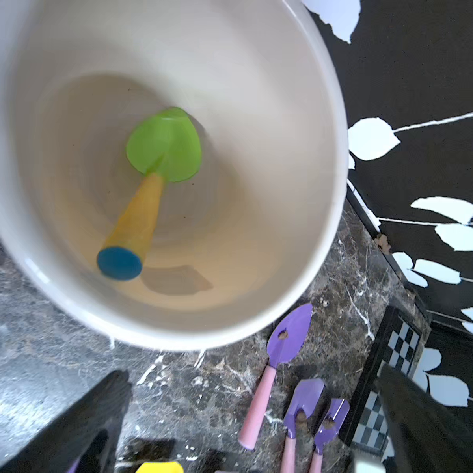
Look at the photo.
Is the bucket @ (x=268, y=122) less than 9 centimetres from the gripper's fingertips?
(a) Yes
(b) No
b

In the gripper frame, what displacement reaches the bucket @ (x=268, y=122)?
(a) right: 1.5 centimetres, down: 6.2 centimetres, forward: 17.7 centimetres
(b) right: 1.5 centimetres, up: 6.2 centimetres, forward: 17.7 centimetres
b

